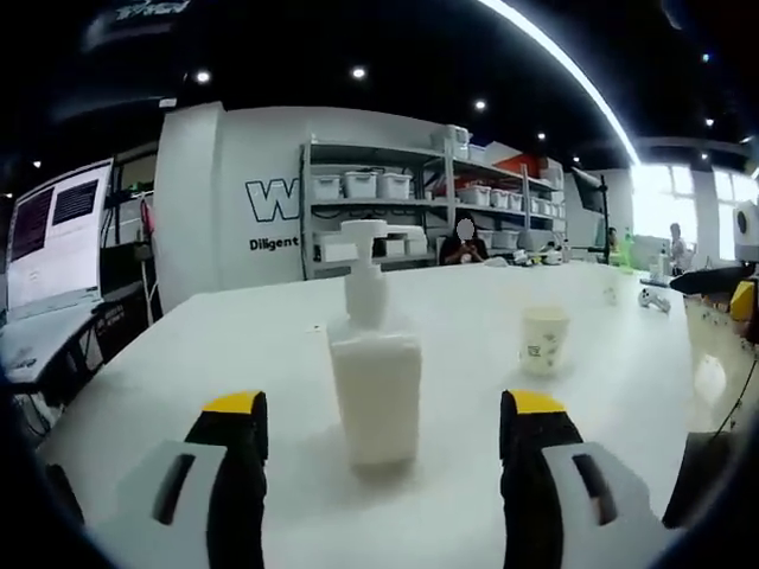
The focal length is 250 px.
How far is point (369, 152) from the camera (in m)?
2.470
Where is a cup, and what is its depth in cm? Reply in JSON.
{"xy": [543, 323], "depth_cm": 26.0}
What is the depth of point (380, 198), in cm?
243.6
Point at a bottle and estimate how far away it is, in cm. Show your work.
Location: (375, 350)
Edges: (330, 348), (415, 335)
Span in pixels = sqrt((415 - 330)^2 + (348 - 335)^2) = 86 px
Physical span ≈ 5.3 cm
Depth = focal length * physical span / span in pixels = 250 * 5.3 / 86 = 15.4 cm
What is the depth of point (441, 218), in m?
3.590
